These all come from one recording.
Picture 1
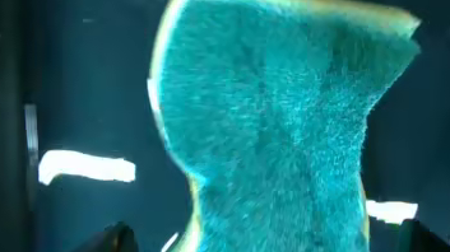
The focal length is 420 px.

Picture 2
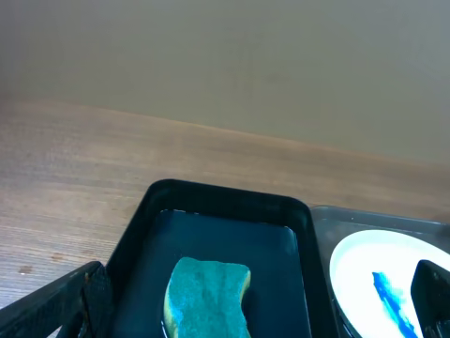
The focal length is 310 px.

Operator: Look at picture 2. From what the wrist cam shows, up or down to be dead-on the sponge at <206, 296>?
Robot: down
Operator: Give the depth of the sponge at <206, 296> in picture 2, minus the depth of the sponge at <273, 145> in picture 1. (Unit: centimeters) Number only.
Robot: 12.5
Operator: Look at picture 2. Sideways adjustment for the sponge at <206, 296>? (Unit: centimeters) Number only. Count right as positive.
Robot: -4.3
